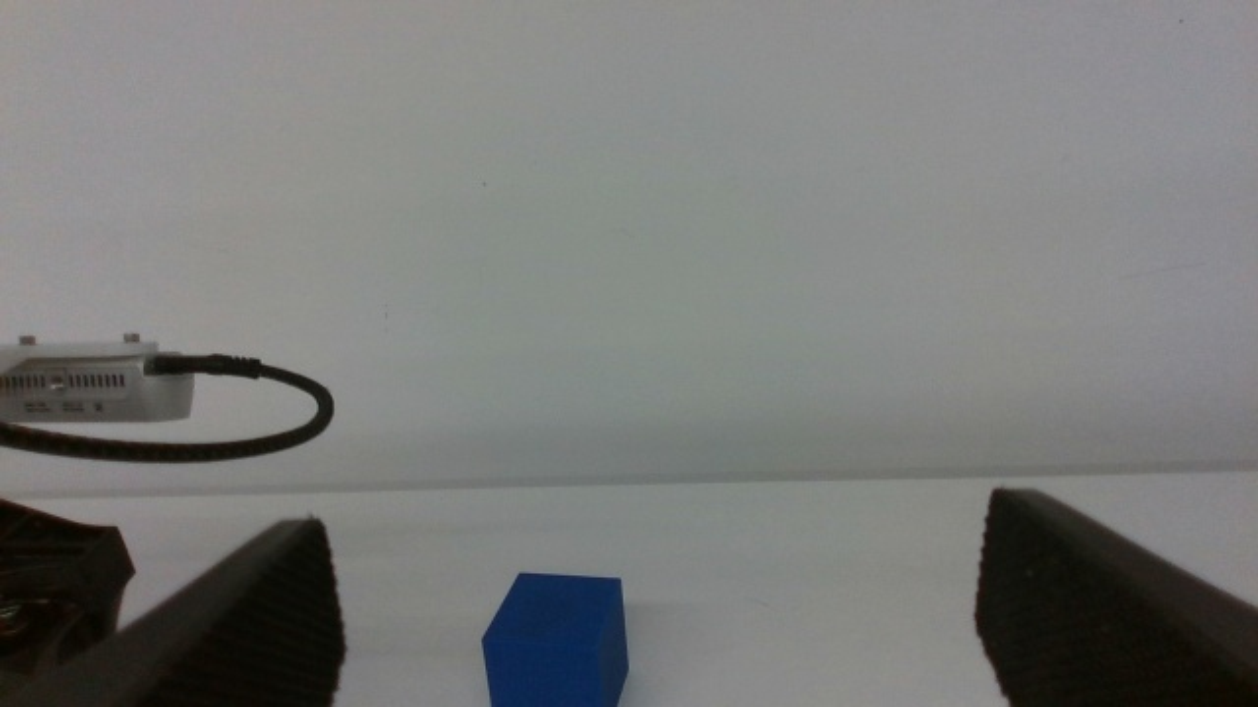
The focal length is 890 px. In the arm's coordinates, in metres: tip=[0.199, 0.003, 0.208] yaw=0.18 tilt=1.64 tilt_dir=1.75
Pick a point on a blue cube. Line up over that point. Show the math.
Blue cube: pixel (557, 639)
Spot straight below the gripper: below the picture
Offset right in the picture ≈ -0.043 m
Offset up in the picture ≈ 0.224 m
Picture right, in the arm's axes = (cos(yaw), sin(yaw)) = (cos(0.18), sin(0.18)) = (0.984, 0.179)
Picture up, in the arm's axes = (-sin(yaw), cos(yaw)) = (-0.179, 0.984)
Move = offset right * picture right + offset up * picture up = -0.043 * (0.984, 0.179) + 0.224 * (-0.179, 0.984) = (-0.082, 0.213) m
New position = tip + move = (0.199, 0.003) + (-0.082, 0.213) = (0.117, 0.216) m
Distance to move = sqrt((-0.082)^2 + 0.213^2) = 0.228 m
Lined up to begin with (within 0.02 m)? 0.228 >= 0.02, so no
